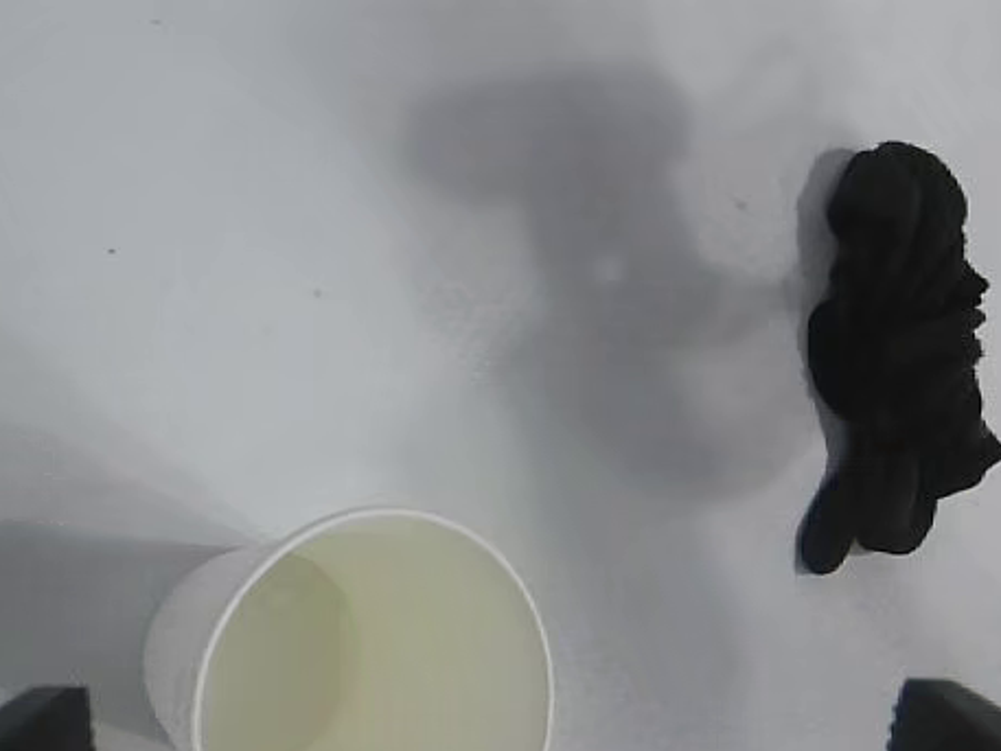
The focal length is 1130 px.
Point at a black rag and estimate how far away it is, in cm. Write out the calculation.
Position in the image: (894, 349)
Edges: (901, 551), (917, 149)
Apparent size = sqrt((917 - 901)**2 + (551 - 149)**2) = 402 px
Actual size ~ 11.9 cm
Distance = focal length * actual size / apparent size = 1130 * 11.9 / 402 = 33.5 cm
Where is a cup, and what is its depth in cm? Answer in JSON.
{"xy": [349, 679], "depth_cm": 26.8}
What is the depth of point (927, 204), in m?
0.33
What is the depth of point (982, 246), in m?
0.39
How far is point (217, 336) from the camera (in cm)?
25.4
